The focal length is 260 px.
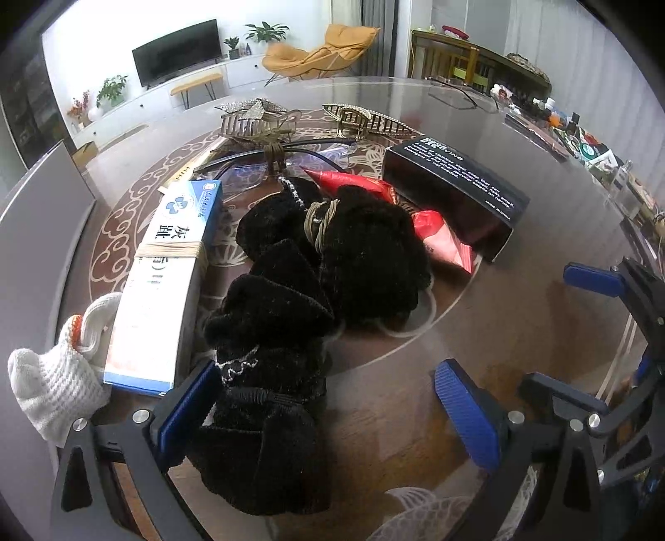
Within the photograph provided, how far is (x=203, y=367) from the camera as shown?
96 mm

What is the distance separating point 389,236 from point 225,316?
0.262 feet

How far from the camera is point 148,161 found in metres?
0.252

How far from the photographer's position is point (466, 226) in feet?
0.491

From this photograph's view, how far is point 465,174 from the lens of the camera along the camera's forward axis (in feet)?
0.481

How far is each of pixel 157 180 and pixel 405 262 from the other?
0.266m

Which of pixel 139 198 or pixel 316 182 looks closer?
pixel 316 182

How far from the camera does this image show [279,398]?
8.4 centimetres

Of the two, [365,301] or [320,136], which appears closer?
[365,301]

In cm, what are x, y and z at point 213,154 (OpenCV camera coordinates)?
(-10.1, -12.3, 19.3)

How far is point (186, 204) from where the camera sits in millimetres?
146

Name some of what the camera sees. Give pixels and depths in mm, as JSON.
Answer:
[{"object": "counter", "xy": [395, 374], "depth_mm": 117}]

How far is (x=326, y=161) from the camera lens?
7.52 inches

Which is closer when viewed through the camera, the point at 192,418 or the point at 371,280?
the point at 192,418

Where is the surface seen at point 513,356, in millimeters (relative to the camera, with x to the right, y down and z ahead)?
(110, 39, 117)

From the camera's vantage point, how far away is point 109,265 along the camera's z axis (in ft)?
0.512

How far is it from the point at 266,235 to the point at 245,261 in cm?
3.2

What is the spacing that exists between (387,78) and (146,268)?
65.7 cm
